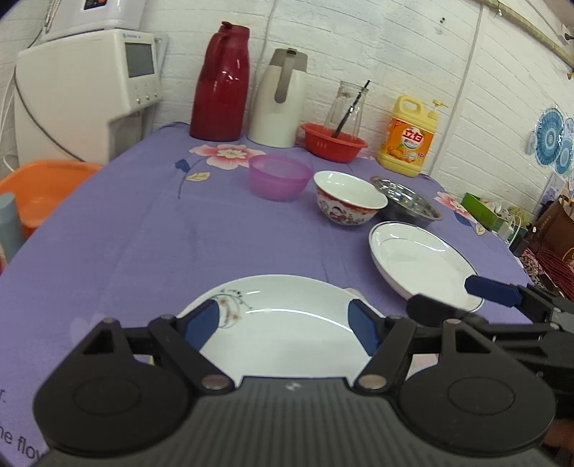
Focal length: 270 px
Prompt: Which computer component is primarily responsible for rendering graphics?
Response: The graphics processing unit (GPU).

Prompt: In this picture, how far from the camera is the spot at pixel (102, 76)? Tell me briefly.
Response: Roughly 0.405 m from the viewpoint.

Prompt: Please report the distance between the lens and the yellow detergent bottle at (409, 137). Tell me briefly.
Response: The depth is 0.703 m.

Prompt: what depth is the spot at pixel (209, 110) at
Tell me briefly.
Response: I'd estimate 0.570 m.

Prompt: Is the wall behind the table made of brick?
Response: Yes, it is.

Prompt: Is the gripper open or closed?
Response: The gripper is open.

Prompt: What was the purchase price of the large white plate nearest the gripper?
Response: The price of the plate cannot be determined from the photo.

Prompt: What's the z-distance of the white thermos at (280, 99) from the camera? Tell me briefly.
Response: That's 0.559 m.

